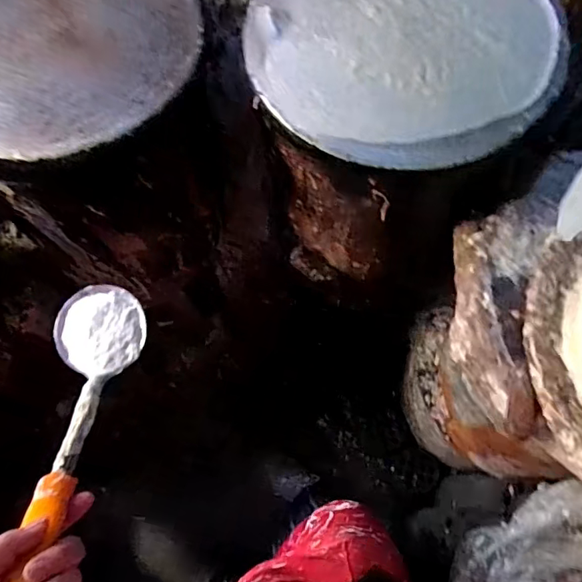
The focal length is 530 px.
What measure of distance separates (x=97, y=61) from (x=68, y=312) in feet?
1.058

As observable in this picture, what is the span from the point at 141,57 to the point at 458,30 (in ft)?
1.250

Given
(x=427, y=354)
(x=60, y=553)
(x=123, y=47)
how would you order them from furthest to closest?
(x=427, y=354), (x=123, y=47), (x=60, y=553)

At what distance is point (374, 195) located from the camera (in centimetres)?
67.3

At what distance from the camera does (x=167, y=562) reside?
1310mm

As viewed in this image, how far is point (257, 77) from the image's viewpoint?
0.652 meters

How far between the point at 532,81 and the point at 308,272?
1.344 ft

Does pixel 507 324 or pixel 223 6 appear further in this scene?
pixel 223 6

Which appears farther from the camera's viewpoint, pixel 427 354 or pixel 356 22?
pixel 427 354

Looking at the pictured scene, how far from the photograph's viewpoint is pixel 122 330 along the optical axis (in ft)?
1.800

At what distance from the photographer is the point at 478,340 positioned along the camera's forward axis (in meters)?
0.629

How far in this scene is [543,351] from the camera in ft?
1.850

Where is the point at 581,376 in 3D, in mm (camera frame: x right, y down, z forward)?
(297, 88, 534)

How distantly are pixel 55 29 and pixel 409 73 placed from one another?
447 millimetres

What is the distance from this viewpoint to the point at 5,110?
2.147 ft

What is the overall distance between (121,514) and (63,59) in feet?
3.594

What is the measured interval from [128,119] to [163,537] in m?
1.108

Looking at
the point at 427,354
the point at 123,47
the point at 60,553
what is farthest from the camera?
the point at 427,354

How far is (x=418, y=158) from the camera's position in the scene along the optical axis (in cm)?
59.8

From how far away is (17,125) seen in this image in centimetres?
64.6

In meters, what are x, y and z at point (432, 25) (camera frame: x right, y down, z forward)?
(0.165, -0.308, 0.654)

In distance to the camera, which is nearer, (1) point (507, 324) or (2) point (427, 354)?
(1) point (507, 324)

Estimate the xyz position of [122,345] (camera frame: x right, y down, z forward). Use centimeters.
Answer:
(-17.5, 5.8, 54.3)
